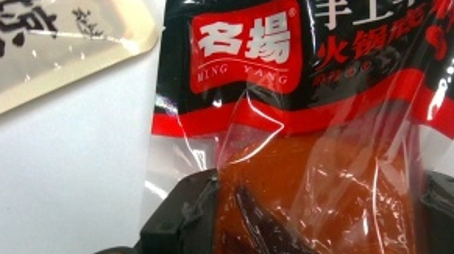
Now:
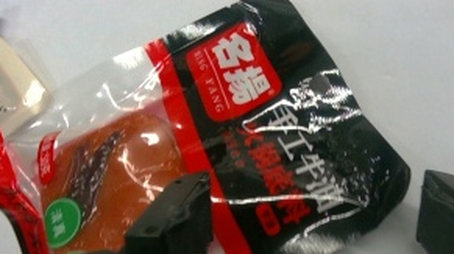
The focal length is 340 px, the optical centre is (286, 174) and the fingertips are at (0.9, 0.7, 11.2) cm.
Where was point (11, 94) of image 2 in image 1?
[113, 21]
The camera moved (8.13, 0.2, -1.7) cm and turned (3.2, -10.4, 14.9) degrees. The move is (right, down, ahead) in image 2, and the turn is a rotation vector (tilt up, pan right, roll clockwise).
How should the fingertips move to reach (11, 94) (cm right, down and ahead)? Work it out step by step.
Match in image 1: (113, 21)
Lens distortion: small
With the camera's turn undone = (113, 21) rotated by (-3.2, 10.4, -14.9) degrees = (160, 91)
Parallax in x = 160 - 11 = 149 px
Pixels from centre = 160 - 286 = -126 px
Depth = (focal length × move right - pixels from centre × move ahead) / parallax = (340 × 8.13 - (-126) × (-1.7)) / 149 = (2764.2 - 214.2) / 149 = 2550 / 149 = 17.1 cm
Right of the camera ≈ -14.0 cm
Down from the camera ≈ -4.1 cm
Offset = (right, down, depth) - fingertips = (-14.0, -4.1, 17.1) - (0.9, 0.7, 11.2) = (-14.9, -4.8, 5.9) cm
If I closed now, would that point be between the fingertips? no
